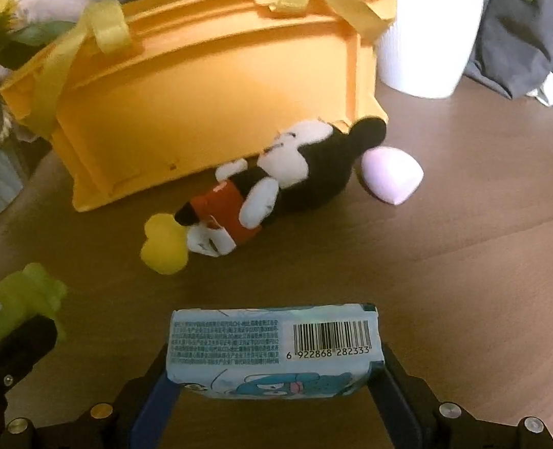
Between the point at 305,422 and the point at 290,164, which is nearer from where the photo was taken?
the point at 305,422

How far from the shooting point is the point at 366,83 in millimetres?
239

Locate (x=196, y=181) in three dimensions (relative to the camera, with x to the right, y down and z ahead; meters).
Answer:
(-0.065, -0.036, 0.254)

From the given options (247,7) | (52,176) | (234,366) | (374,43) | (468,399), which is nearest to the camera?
(234,366)

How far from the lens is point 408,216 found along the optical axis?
0.687 ft

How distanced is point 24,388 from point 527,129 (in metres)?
0.557

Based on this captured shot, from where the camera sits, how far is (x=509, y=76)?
1.033 ft

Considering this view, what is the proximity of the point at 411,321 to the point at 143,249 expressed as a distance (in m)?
0.158

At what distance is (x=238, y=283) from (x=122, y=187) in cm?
13.5

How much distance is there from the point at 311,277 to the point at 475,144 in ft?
0.732

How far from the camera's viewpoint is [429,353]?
14.8cm

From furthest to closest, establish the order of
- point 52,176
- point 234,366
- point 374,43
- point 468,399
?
point 52,176
point 374,43
point 468,399
point 234,366

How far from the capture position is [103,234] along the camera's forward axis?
0.759 feet

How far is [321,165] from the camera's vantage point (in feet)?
0.593

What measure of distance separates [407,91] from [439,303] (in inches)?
10.40

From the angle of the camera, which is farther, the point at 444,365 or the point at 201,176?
the point at 201,176

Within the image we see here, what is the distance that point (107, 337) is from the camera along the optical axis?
6.83 inches

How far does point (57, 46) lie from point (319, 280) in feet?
0.729

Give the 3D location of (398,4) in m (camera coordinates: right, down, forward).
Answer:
(0.117, -0.220, 0.237)

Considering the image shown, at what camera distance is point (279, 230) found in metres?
0.212

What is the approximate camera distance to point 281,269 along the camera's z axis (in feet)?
0.632

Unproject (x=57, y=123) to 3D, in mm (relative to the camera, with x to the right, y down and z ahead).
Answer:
(-153, -77, 176)

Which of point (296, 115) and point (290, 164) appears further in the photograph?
point (296, 115)
